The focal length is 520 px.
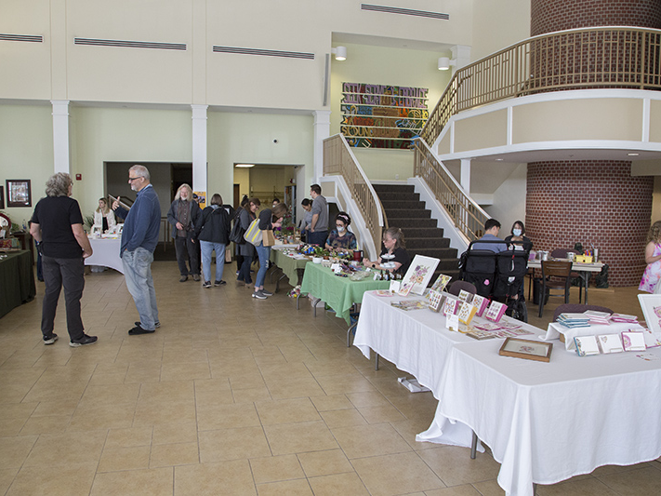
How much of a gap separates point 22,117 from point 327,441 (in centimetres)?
1172

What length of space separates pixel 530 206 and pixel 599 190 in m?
1.39

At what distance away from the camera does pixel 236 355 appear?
550cm

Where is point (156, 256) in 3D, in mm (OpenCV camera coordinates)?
(-4588, 221, 13760)

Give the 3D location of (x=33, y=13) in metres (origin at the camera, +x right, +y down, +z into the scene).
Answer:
(-6.30, -4.98, 11.04)

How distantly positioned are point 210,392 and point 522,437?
2.74 meters

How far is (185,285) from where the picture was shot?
9.48m

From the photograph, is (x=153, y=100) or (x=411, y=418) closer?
(x=411, y=418)

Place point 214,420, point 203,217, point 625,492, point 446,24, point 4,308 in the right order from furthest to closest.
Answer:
point 446,24 > point 203,217 > point 4,308 > point 214,420 > point 625,492

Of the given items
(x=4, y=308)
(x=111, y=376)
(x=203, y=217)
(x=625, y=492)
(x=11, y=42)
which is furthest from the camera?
(x=11, y=42)

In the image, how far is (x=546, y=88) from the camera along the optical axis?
8.51 m

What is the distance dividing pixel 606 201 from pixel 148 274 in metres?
8.53

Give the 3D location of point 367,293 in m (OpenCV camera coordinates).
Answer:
(0.36, 0.44, 5.11)

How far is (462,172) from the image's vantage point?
10.6 metres

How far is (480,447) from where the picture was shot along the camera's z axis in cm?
348

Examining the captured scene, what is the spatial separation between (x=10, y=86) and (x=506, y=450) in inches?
481

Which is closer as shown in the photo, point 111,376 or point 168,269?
point 111,376

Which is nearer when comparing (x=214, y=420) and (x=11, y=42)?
(x=214, y=420)

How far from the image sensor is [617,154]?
894cm

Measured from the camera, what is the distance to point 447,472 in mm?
3229

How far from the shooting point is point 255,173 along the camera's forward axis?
18.2 m

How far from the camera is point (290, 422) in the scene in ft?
12.8

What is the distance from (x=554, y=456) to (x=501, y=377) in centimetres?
46
